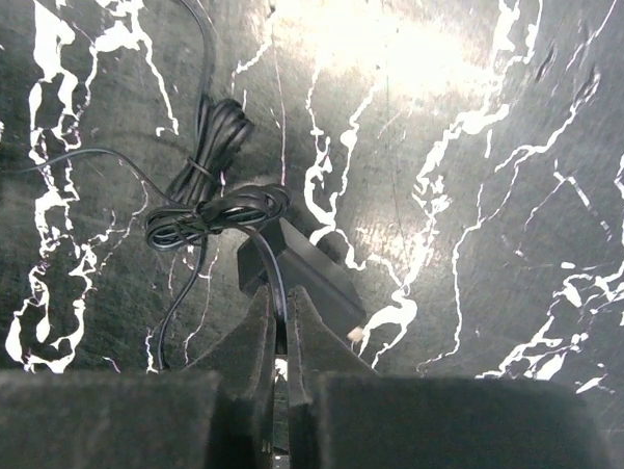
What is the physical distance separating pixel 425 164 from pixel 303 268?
0.076 m

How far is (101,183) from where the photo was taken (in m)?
0.213

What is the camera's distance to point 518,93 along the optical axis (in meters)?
0.205

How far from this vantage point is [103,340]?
23.7 centimetres

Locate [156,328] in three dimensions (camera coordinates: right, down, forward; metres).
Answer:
(-0.083, 0.050, 0.235)

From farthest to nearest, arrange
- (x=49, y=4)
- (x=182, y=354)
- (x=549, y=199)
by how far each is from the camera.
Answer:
(x=182, y=354) → (x=549, y=199) → (x=49, y=4)

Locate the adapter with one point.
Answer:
(309, 281)

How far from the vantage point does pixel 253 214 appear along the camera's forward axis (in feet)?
0.646

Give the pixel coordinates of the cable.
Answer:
(206,218)

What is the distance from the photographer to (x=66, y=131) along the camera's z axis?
0.206m

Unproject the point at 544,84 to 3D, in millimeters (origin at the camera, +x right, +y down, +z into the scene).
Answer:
(103, -66, 204)

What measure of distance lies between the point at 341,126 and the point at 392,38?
0.043 meters

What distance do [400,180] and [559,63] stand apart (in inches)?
3.29

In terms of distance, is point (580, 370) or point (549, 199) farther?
point (580, 370)

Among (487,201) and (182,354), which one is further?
(182,354)

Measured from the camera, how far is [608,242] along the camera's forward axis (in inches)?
8.85

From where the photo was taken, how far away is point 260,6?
0.193 m

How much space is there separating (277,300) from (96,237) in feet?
0.454

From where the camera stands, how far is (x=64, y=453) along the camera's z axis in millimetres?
29
